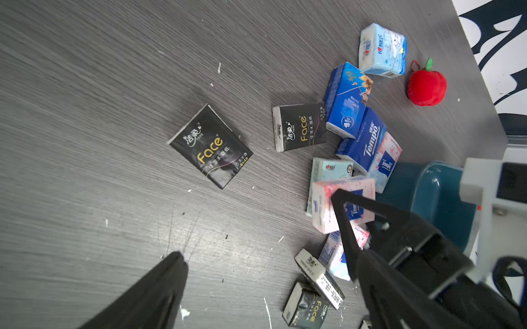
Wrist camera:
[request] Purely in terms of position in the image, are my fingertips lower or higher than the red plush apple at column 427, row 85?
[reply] lower
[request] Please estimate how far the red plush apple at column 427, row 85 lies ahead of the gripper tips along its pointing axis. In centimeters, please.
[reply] 25.2 cm
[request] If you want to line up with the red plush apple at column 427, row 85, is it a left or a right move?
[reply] right
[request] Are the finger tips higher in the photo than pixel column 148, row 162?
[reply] no
